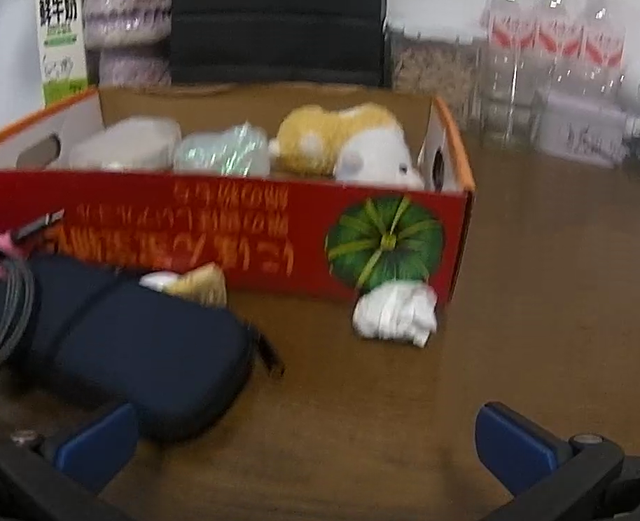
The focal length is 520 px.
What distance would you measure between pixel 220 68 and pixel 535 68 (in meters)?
0.377

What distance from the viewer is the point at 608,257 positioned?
1.133 feet

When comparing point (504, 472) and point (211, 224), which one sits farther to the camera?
point (211, 224)

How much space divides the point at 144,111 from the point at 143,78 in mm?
190

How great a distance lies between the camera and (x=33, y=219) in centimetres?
28.2

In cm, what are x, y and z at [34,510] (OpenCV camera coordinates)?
(-4.3, 3.8, 6.4)

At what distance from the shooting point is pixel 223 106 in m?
0.467

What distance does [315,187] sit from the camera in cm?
24.9

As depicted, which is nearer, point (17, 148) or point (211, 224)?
point (211, 224)

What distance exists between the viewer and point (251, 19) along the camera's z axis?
56.4cm

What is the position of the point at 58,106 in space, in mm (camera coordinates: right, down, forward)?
(-232, -139, 409)

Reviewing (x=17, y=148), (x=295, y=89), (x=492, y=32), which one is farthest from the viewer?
(x=492, y=32)

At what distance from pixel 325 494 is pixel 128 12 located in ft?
1.993

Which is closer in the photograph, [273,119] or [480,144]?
[273,119]

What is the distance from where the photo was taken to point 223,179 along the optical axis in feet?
0.826

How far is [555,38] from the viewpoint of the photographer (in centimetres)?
56.1

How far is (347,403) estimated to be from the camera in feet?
0.726

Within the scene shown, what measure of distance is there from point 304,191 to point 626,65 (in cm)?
56.3

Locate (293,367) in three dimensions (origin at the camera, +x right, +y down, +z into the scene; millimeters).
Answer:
(-13, 50, 240)

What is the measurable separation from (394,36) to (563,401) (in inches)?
18.04

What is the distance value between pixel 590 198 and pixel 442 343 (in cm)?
28.7

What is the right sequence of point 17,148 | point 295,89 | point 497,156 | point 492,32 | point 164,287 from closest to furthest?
point 164,287 → point 17,148 → point 295,89 → point 497,156 → point 492,32

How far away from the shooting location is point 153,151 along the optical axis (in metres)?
0.419
